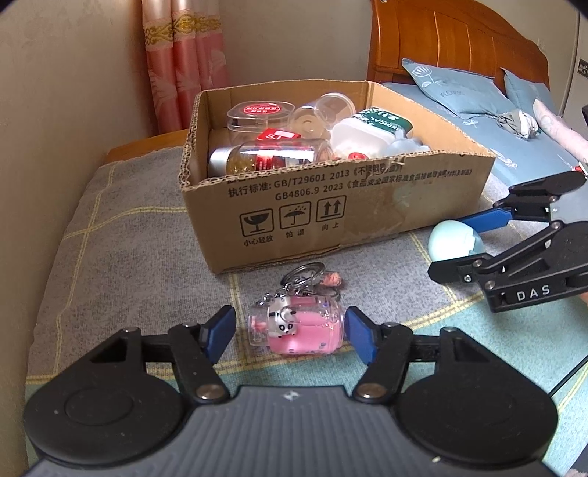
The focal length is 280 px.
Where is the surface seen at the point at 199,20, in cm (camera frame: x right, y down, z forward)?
(-23.3, -57.4, 49.0)

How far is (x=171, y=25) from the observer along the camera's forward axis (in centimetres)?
41.6

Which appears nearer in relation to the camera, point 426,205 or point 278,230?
point 278,230

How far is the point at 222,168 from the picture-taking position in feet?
0.652

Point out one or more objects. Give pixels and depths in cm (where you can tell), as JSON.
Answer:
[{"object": "case", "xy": [454, 239], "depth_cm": 19.0}, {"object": "pink clear keychain bottle", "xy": [300, 330]}, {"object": "open cardboard box", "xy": [349, 205], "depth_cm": 17.7}]

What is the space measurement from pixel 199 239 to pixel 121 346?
9.2 cm

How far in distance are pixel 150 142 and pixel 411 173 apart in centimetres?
36.7

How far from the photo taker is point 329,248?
20.4 cm

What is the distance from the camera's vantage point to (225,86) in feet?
2.942

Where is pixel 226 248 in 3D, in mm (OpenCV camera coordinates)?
(-42, 1, 174)

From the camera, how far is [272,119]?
0.259 metres

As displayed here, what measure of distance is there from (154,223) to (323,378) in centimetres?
18.9

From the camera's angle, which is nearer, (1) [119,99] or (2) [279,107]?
(2) [279,107]

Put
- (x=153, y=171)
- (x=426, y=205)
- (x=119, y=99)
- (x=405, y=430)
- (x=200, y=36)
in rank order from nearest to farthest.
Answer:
(x=405, y=430)
(x=426, y=205)
(x=153, y=171)
(x=119, y=99)
(x=200, y=36)

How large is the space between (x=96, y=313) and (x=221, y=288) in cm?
10.2

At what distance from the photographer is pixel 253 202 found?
154 millimetres

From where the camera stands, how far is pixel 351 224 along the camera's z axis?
0.625 ft

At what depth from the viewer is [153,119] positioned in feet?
2.015
